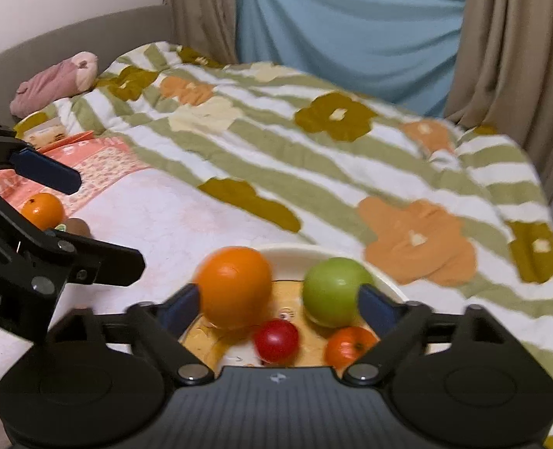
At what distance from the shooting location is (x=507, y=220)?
58.7cm

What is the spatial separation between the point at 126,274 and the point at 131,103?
1040mm

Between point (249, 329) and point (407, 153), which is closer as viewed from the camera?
point (249, 329)

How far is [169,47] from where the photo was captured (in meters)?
1.16

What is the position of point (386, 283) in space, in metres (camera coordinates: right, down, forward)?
(0.083, 0.045, 0.204)

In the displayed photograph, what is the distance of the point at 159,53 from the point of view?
110.8cm

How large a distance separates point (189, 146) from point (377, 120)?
0.54m

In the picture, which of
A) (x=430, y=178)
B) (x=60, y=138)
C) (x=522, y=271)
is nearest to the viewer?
(x=522, y=271)

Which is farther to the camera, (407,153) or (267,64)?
(267,64)

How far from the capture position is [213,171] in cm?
69.1

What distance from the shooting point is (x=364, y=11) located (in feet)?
3.31

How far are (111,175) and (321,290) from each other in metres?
0.32

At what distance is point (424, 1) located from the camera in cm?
83.9

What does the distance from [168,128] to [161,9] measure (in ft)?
3.31

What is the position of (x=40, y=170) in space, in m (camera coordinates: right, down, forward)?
(-0.145, -0.032, 0.131)

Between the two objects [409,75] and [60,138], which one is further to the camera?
[409,75]

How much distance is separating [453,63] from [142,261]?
1.39m

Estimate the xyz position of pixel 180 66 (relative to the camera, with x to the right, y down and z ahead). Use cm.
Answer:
(-44.5, -73.3, 114.7)

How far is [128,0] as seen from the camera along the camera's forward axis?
1039mm

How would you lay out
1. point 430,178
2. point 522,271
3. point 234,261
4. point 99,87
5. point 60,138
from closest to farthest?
point 234,261
point 522,271
point 430,178
point 60,138
point 99,87

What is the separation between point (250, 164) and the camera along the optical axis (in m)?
0.70

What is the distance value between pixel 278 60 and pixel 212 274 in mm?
1513

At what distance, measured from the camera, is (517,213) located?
59.9 centimetres
